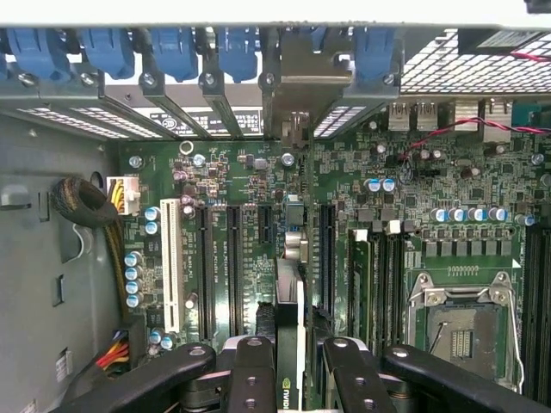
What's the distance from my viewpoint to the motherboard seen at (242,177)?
Roughly 22.6 cm from the viewpoint.
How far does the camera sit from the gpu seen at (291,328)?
The camera is 13.0 cm from the gpu seen at (291,328).
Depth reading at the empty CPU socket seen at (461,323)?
Approximately 23.4 cm.
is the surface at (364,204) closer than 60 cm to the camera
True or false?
true
